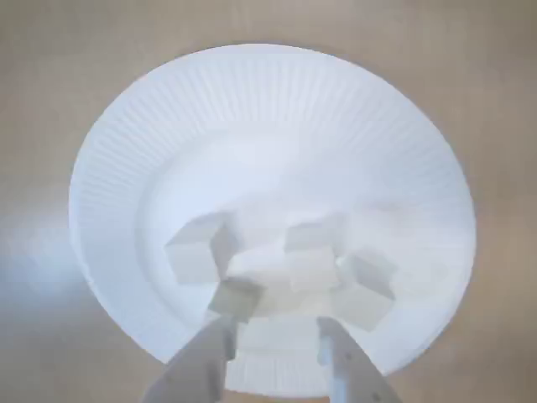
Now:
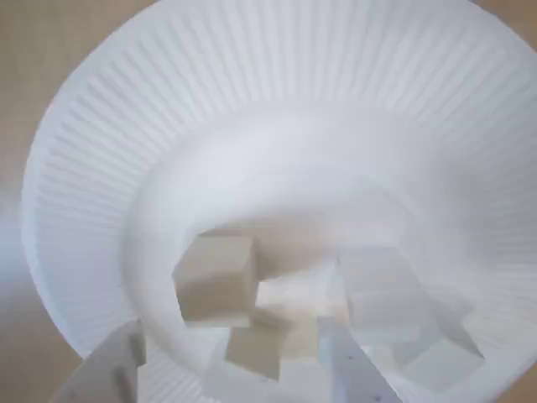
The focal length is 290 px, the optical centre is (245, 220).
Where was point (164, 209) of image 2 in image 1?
[162, 207]
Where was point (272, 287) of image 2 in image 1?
[243, 259]
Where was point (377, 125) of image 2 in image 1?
[295, 138]
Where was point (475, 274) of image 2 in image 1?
[390, 239]
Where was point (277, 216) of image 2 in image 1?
[239, 206]
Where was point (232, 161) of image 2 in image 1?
[203, 170]
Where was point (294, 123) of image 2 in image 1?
[240, 142]
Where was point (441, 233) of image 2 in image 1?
[357, 210]
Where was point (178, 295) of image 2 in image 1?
[170, 260]
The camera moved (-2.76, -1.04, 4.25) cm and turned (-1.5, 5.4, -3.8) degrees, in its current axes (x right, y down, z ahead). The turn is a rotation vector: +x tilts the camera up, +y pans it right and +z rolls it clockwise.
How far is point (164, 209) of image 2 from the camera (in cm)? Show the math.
In image 1: (162, 207)
Lens distortion: small
Corrected for the turn = (162, 207) rotated by (1.5, -5.4, 3.8) degrees = (133, 192)
Shift in x = 133 - 164 = -31 px
Pixels from centre = 133 - 245 = -112 px
Depth = (focal length * move right - pixels from centre * move ahead) / shift = (290 * (-2.76) - (-112) * 4.25) / (-31) = (-800.4 - (-476)) / (-31) = -324.4 / (-31) = 10.5 cm
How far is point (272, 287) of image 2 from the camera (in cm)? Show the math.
In image 1: (243, 259)
Lens distortion: small
Corrected for the turn = (243, 259) rotated by (1.5, -5.4, 3.8) degrees = (213, 250)
Shift in x = 213 - 272 = -59 px
Pixels from centre = 213 - 245 = -32 px
Depth = (focal length * move right - pixels from centre * move ahead) / shift = (290 * (-2.76) - (-32) * 4.25) / (-59) = (-800.4 - (-136)) / (-59) = -664.4 / (-59) = 11.3 cm
